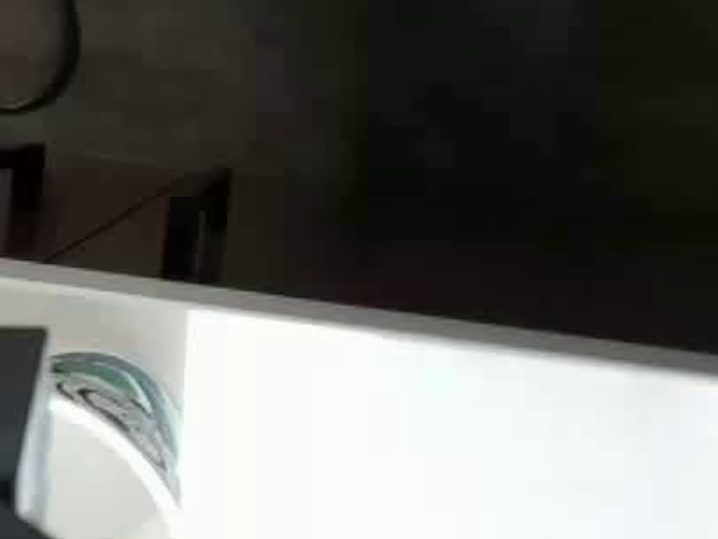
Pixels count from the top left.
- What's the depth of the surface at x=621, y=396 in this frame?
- approx. 397 mm
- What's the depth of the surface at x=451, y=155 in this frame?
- approx. 1264 mm
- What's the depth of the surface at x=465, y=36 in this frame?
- approx. 1249 mm
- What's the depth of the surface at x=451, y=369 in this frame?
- approx. 395 mm
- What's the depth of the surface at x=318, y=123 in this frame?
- approx. 1259 mm
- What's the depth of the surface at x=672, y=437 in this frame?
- approx. 400 mm
